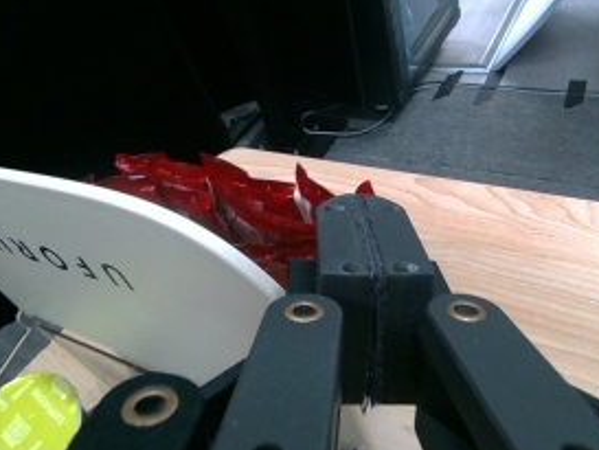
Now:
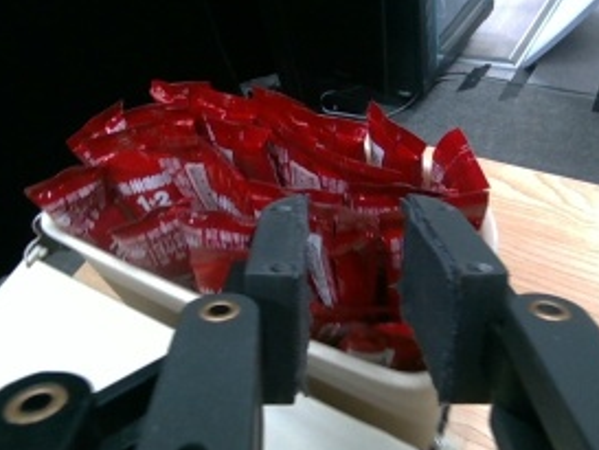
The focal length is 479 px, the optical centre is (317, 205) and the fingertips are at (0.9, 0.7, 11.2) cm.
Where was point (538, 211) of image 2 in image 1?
[489, 223]
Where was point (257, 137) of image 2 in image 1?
[205, 201]
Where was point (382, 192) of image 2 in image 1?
[305, 243]
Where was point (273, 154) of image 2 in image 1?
[223, 211]
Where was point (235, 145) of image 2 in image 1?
[190, 208]
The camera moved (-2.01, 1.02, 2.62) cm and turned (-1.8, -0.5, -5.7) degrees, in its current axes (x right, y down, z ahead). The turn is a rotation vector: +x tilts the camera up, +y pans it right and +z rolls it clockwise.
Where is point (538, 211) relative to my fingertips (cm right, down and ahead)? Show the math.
In image 1: (489, 223)
Lens distortion: small
Corrected for the turn = (489, 223) rotated by (1.8, 0.5, 5.7) degrees = (492, 225)
Disparity in x = 492 - 538 = -46 px
Pixels from centre = 492 - 317 = 175 px
Depth = (focal length * move right - pixels from centre * move ahead) / disparity = (479 * (-2.01) - 175 * 2.62) / (-46) = (-962.79 - 458.5) / (-46) = -1421.29 / (-46) = 30.9 cm
Right of the camera = (x - centre x) * depth / focal length = (538 - 317) * 30.9 / 479 = 14.3 cm
Down from the camera = (y - centre y) * depth / focal length = (211 - 205) * 30.9 / 479 = 0.4 cm
Offset = (right, down, depth) - fingertips = (14.3, 0.4, 30.9) - (0.9, 0.7, 11.2) = (13.4, -0.3, 19.7) cm
Between the fingers? no
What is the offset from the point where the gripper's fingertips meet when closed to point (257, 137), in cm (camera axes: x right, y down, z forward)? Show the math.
In image 1: (205, 201)
Lens distortion: small
Corrected for the turn = (205, 201) rotated by (1.8, 0.5, 5.7) degrees = (211, 175)
Disparity in x = 211 - 257 = -46 px
Pixels from centre = 211 - 317 = -106 px
Depth = (focal length * move right - pixels from centre * move ahead) / disparity = (479 * (-2.01) - (-106) * 2.62) / (-46) = (-962.79 - (-277.72)) / (-46) = -685.07 / (-46) = 14.9 cm
Right of the camera = (x - centre x) * depth / focal length = (257 - 317) * 14.9 / 479 = -1.9 cm
Down from the camera = (y - centre y) * depth / focal length = (137 - 205) * 14.9 / 479 = -2.1 cm
Offset = (right, down, depth) - fingertips = (-1.9, -2.1, 14.9) - (0.9, 0.7, 11.2) = (-2.8, -2.8, 3.7) cm
Between the fingers? no
